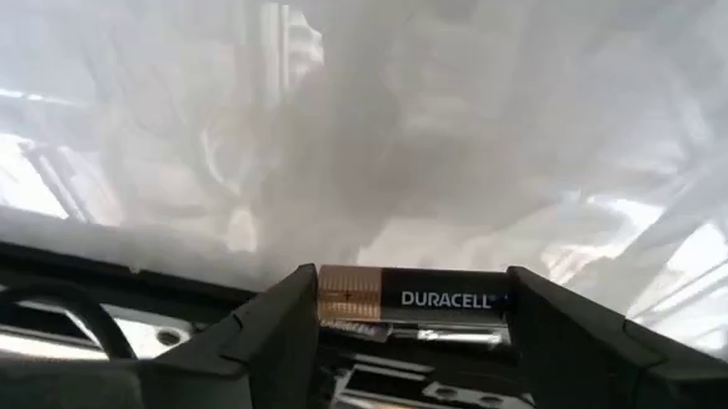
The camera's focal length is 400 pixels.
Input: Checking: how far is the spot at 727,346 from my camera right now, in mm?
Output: ~157 mm
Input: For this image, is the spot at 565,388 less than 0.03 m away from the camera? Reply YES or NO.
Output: NO
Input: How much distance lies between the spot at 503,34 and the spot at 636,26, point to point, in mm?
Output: ~23 mm
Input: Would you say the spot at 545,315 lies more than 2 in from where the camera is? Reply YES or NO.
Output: YES
